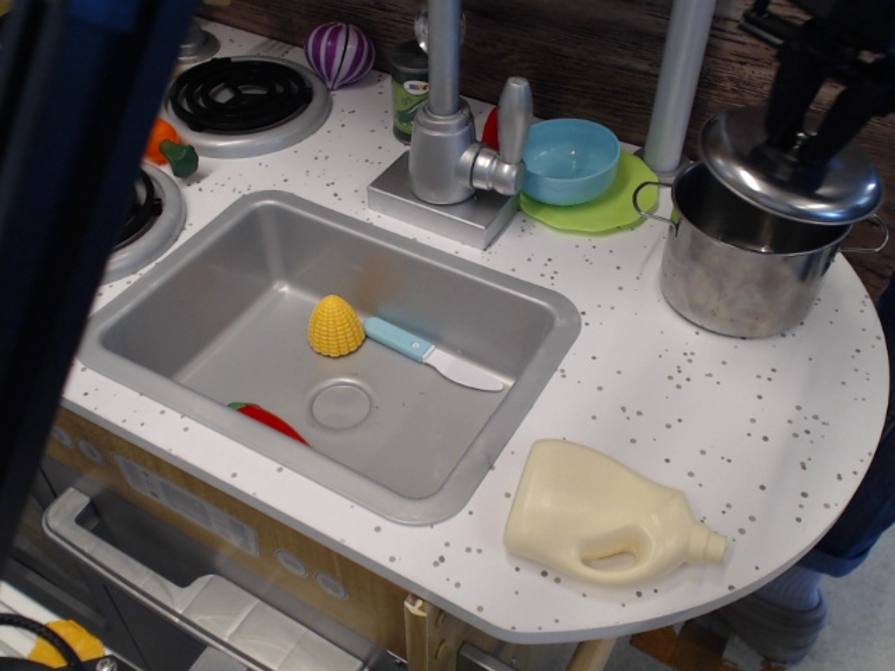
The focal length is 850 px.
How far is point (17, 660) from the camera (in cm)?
26.6
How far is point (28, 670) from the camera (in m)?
0.264
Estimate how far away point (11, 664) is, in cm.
26.5
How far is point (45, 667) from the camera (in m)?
0.265
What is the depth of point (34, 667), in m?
0.265
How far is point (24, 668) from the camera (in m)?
0.265
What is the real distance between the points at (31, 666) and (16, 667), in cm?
0.5
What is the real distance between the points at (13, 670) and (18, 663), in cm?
0.2
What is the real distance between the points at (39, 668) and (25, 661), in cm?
0.6
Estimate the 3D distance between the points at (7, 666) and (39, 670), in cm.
1.1
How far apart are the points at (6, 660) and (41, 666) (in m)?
0.012
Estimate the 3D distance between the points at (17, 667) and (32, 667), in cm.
0.5
